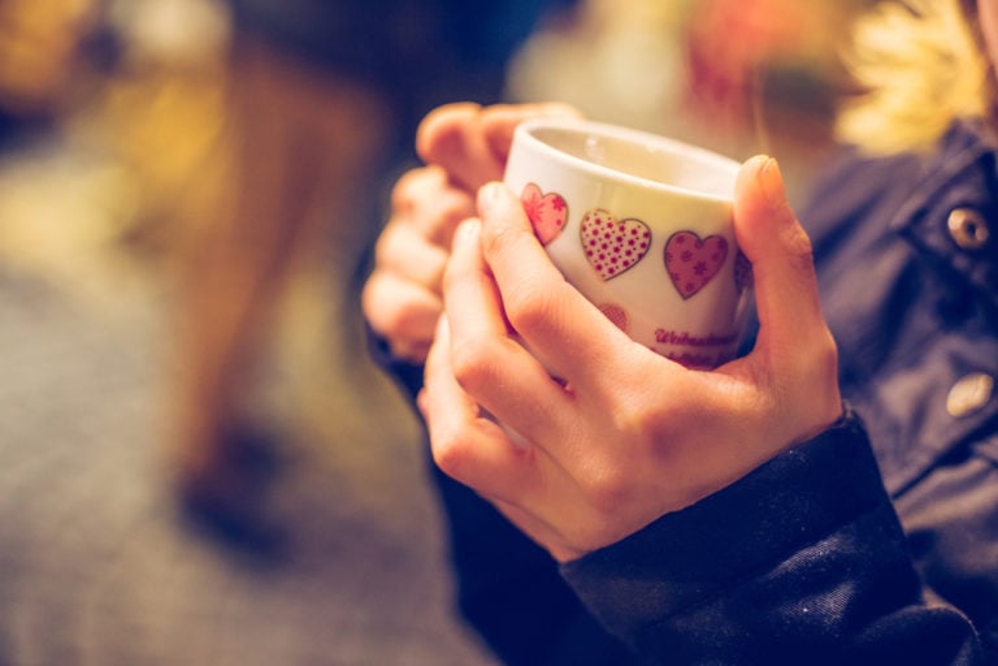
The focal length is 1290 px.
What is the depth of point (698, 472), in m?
0.410
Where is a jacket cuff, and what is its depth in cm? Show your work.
Pixel: (730, 533)
Opposite edges: (588, 606), (873, 458)
Size in the image = √((873 - 588)² + (606 - 458)²) = 321 px
True size ≈ 10.6 cm
Distance from the camera = focal length · true size / size in the image = 1290 · 10.6 / 321 = 42.6 cm
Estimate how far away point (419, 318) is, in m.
0.529
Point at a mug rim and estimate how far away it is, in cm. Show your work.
Pixel: (628, 137)
Opposite edges: (516, 126), (734, 178)
Size in the image = √((734 - 516)² + (178 - 126)²) = 224 px
True size ≈ 8.3 cm
Distance from the camera = focal length · true size / size in the image = 1290 · 8.3 / 224 = 47.8 cm
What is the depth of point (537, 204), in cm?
42.5
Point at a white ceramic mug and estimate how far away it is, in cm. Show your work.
Pixel: (639, 232)
Opposite edges: (536, 120), (738, 341)
Size in the image = √((738 - 536)² + (341 - 120)²) = 299 px
True size ≈ 9.7 cm
Distance from the camera = focal length · true size / size in the image = 1290 · 9.7 / 299 = 41.8 cm
